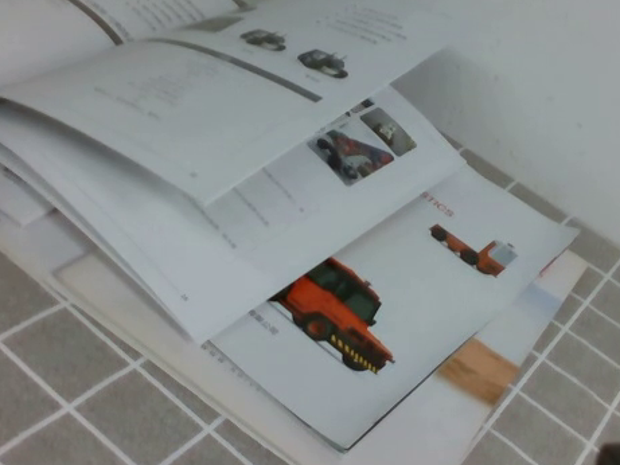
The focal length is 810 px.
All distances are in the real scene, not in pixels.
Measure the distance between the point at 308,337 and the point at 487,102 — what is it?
0.272 metres

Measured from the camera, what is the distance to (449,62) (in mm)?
611

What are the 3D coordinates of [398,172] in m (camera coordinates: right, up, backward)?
(0.059, 0.039, -0.540)

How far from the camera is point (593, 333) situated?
0.508 meters

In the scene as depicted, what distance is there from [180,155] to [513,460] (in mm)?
223

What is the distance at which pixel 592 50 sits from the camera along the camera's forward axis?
54.5cm

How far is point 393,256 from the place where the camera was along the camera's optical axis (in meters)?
0.498

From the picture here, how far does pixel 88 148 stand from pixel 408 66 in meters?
0.189

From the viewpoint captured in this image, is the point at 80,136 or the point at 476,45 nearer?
the point at 80,136

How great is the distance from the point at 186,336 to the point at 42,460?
94mm

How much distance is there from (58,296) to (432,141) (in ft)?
0.974

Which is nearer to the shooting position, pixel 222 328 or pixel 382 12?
pixel 222 328

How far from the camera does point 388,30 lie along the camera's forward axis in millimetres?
528

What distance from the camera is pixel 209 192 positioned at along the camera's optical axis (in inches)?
14.02

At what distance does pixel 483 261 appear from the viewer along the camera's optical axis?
523 millimetres

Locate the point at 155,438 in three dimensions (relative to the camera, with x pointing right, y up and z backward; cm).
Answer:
(-6.7, -8.9, -34.9)

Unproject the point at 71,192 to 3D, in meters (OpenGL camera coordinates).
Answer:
(-0.116, 0.019, -0.404)

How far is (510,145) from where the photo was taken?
2.010ft

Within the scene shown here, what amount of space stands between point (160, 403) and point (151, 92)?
165 mm

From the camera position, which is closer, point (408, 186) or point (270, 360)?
point (270, 360)

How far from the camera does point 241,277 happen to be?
42.2 cm
